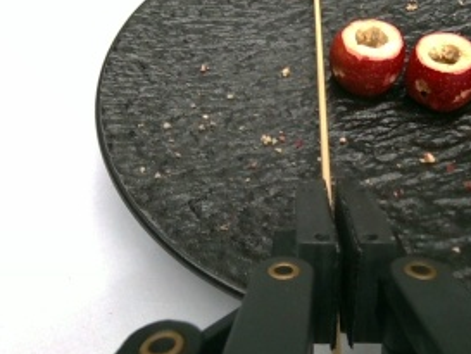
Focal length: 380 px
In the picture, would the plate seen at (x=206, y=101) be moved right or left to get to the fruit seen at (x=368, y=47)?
Right
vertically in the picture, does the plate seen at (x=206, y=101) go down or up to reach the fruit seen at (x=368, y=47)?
Up
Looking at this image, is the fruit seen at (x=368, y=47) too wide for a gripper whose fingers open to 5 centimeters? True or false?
False
